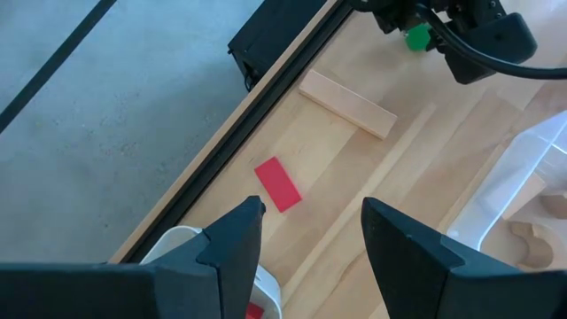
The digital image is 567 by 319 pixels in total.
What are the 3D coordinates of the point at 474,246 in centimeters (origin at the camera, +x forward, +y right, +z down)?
(25.3, 16.8, 7.5)

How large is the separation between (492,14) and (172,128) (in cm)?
117.8

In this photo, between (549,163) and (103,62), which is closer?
(549,163)

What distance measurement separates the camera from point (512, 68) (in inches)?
8.51

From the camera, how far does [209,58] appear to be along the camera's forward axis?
125.9 centimetres

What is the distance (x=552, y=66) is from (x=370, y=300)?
35.8 centimetres

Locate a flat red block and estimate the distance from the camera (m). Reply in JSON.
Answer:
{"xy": [278, 184], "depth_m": 0.338}

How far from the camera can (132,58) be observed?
129.3 centimetres

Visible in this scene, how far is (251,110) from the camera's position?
1.149ft

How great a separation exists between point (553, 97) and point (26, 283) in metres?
0.477

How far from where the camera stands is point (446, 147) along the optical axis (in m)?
0.342

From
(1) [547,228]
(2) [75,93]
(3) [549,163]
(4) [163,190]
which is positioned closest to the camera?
(1) [547,228]

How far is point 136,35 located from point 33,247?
1019 millimetres

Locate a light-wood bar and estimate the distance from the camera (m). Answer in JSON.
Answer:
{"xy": [348, 105], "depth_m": 0.348}

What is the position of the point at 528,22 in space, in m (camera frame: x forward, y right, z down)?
(0.358, 0.306, -0.176)

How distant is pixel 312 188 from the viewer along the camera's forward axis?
0.346 m

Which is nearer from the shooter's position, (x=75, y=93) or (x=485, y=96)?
(x=485, y=96)

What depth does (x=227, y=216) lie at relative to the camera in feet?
0.285

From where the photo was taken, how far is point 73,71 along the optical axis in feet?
4.292
